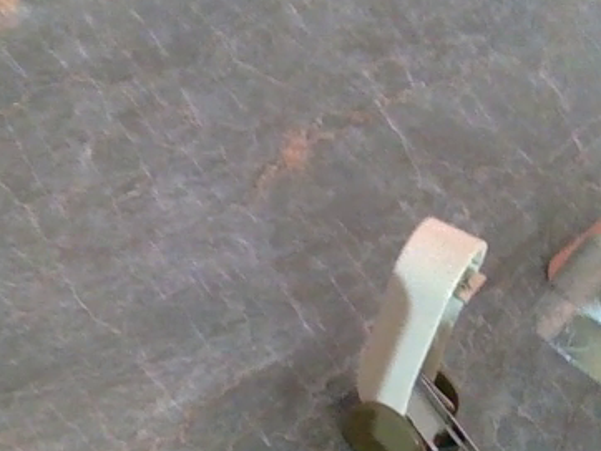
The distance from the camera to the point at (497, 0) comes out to 416mm.
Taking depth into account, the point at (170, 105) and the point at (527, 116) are 209mm apart.
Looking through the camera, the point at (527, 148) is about 345mm away.
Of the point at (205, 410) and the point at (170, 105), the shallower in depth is the point at (205, 410).
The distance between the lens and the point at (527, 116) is 361mm.
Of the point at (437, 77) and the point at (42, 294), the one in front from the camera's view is the point at (42, 294).
